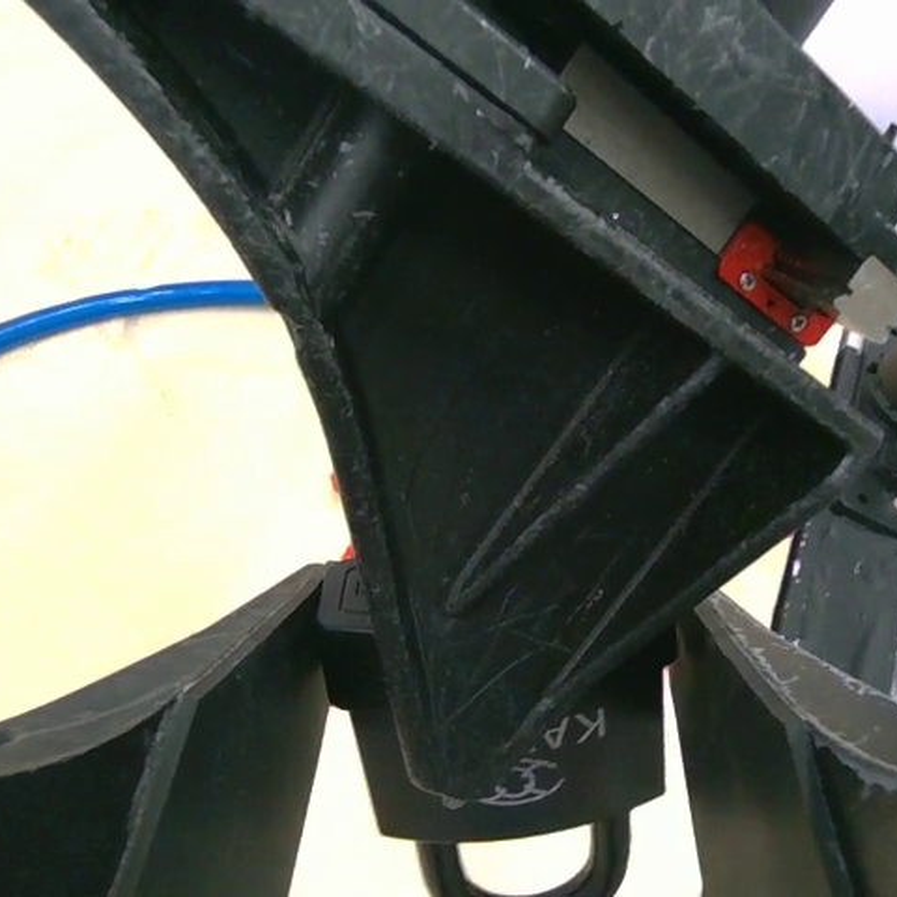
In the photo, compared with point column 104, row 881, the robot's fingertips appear higher.
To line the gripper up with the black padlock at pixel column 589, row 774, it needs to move 1.5 centimetres to the right.
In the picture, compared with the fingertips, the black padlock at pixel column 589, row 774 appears lower.
